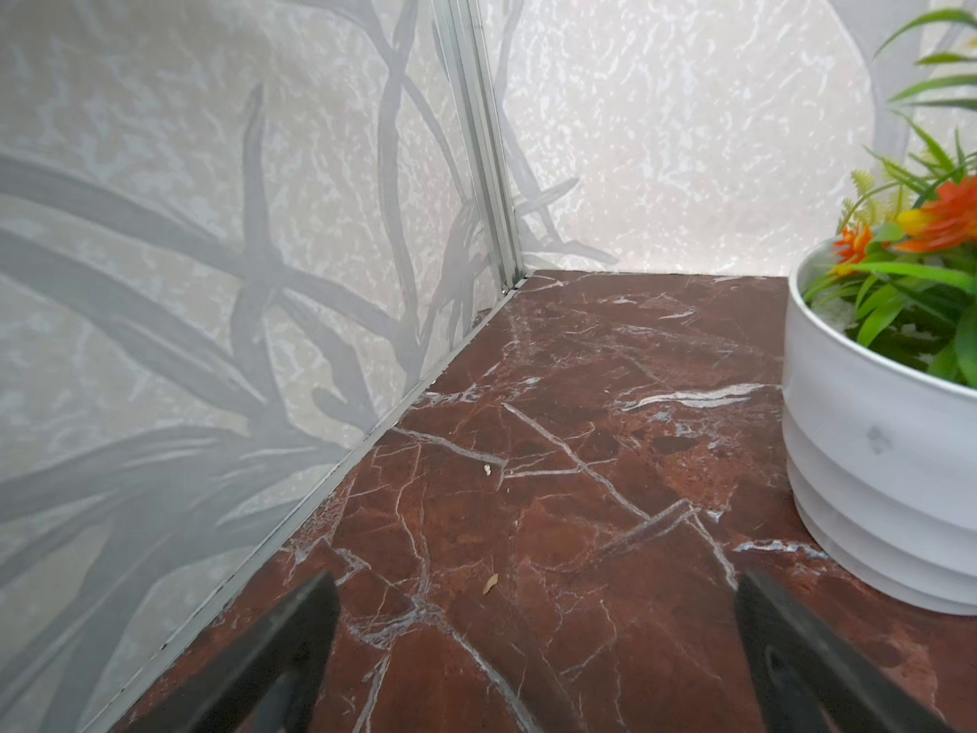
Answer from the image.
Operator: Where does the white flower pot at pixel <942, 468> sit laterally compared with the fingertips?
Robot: 0.118 m right
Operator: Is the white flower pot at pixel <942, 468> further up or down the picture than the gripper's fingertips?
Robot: up
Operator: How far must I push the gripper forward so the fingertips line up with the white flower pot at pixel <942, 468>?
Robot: approx. 0.031 m
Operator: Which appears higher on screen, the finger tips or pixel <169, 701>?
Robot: the finger tips
